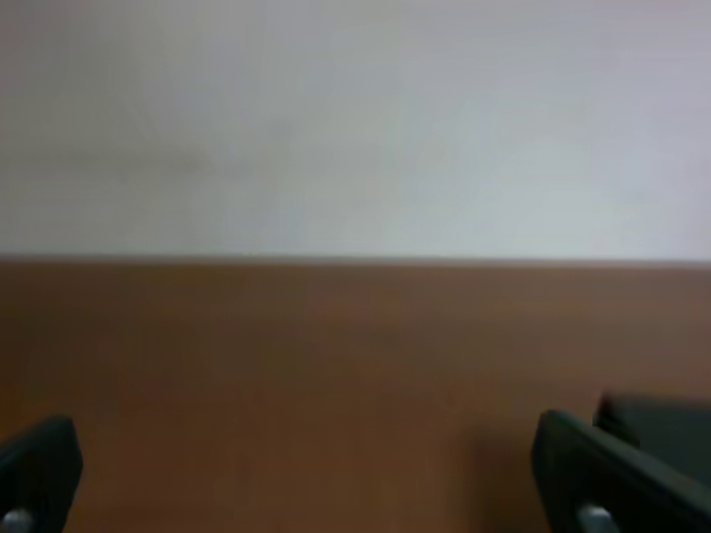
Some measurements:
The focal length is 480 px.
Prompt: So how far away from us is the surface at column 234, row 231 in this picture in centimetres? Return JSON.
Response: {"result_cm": 62.7}

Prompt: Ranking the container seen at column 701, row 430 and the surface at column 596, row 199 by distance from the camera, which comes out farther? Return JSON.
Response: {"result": "surface at column 596, row 199"}

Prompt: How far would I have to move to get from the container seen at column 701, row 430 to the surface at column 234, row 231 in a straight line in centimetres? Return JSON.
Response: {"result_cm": 51.3}

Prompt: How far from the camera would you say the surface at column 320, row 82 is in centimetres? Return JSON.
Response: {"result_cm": 55.7}

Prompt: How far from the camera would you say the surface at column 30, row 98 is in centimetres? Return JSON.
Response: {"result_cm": 53.3}

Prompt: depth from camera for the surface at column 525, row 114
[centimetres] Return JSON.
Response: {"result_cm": 59.3}

